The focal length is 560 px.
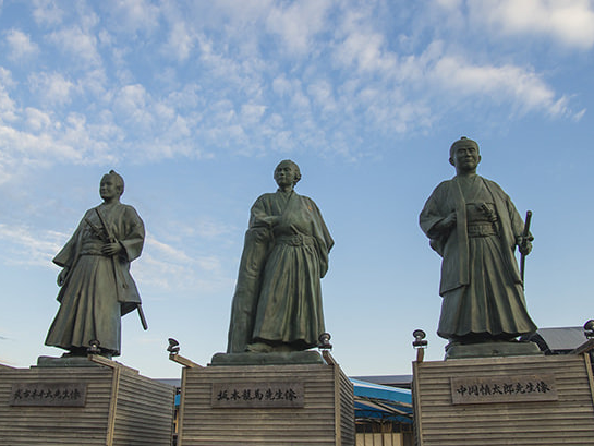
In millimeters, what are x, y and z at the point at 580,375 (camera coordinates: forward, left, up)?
(6760, -3359, -1811)

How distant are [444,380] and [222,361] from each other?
118 inches

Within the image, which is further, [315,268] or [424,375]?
[315,268]

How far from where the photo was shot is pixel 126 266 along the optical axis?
9.48 meters

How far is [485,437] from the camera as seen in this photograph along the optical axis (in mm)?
6610

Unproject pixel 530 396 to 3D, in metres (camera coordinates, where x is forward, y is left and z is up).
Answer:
(6.72, -2.75, -2.05)

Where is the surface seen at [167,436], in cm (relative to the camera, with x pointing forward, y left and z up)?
(908, 212, -349)

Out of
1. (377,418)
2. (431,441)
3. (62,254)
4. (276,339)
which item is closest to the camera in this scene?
(431,441)

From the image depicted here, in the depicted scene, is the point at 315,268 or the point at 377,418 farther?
the point at 377,418

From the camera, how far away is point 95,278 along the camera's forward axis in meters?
8.96

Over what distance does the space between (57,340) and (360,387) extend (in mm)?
12850

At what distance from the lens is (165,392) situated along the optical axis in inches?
364

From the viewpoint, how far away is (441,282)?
8.12 m

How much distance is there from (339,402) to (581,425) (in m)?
2.78

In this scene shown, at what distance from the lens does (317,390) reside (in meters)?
7.17

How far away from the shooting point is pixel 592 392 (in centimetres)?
661

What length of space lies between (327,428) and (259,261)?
2828 millimetres

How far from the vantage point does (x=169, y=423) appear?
30.5ft

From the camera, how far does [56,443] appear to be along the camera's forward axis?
763 cm

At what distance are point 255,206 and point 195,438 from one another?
368 cm

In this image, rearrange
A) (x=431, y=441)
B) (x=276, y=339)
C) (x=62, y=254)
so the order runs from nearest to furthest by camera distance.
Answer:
(x=431, y=441) → (x=276, y=339) → (x=62, y=254)

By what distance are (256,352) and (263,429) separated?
1104 mm

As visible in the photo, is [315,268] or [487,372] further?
[315,268]
